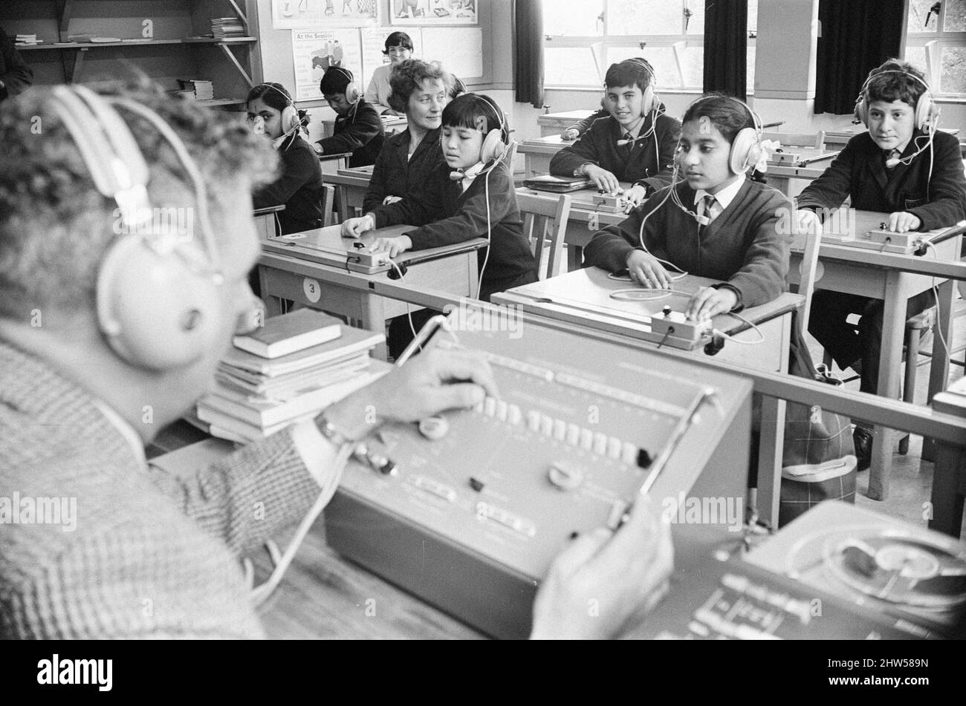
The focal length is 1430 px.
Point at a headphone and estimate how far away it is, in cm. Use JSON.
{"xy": [145, 254], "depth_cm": 102.2}
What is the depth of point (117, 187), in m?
1.009
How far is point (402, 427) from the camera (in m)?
1.206
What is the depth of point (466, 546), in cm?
111.6
